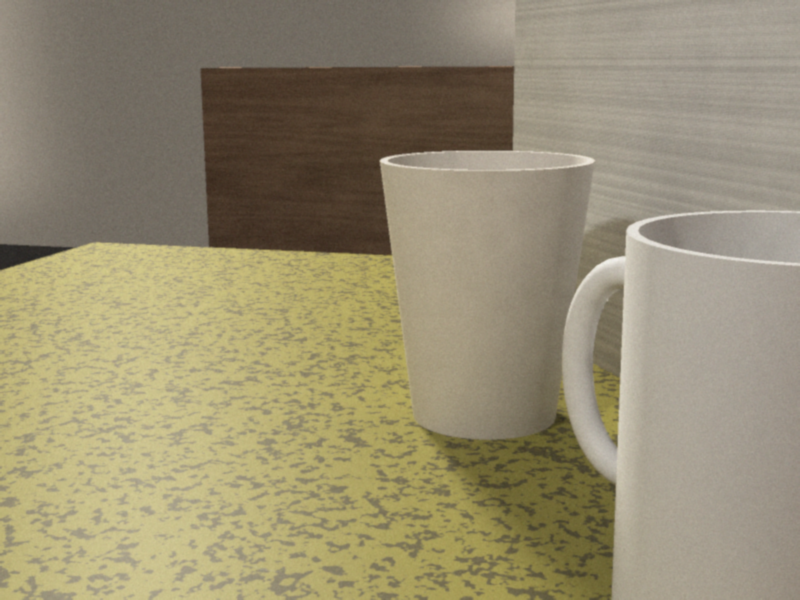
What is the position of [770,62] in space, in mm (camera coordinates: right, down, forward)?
(140, -90, 401)

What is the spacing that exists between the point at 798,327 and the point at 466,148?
0.848 meters

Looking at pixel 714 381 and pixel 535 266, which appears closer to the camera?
pixel 714 381

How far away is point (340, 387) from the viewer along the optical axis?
514 millimetres

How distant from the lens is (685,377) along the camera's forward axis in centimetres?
25.9

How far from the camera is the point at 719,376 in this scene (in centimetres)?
25.2

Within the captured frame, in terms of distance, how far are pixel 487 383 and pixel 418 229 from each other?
0.069 metres

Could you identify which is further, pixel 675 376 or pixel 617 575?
pixel 617 575

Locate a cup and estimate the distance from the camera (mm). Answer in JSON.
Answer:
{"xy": [485, 282], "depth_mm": 419}

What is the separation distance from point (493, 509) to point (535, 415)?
0.263 ft

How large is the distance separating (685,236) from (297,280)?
18.72 inches

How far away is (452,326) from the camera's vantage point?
0.429m

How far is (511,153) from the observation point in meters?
0.486

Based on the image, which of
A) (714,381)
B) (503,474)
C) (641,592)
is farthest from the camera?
(503,474)

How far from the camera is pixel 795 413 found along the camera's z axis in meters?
0.244

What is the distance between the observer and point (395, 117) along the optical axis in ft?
3.563

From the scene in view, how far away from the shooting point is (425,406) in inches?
17.80

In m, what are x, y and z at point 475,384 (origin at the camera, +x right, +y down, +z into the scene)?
(0.031, 0.035, 0.435)
